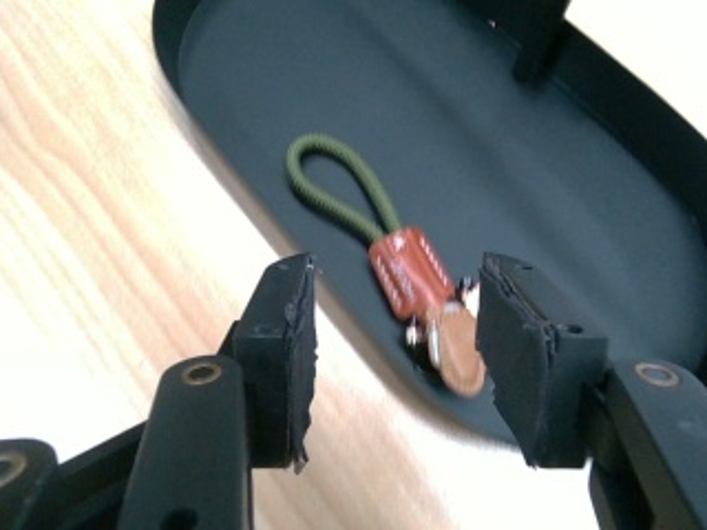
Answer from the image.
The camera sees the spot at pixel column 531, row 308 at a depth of 8.1 centimetres.
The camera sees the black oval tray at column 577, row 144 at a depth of 21.9 centimetres.
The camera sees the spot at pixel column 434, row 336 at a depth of 18.2 centimetres.
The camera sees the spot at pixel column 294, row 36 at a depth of 24.4 centimetres.
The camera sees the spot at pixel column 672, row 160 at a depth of 20.1 centimetres.
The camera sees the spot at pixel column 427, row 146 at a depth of 22.2 centimetres.
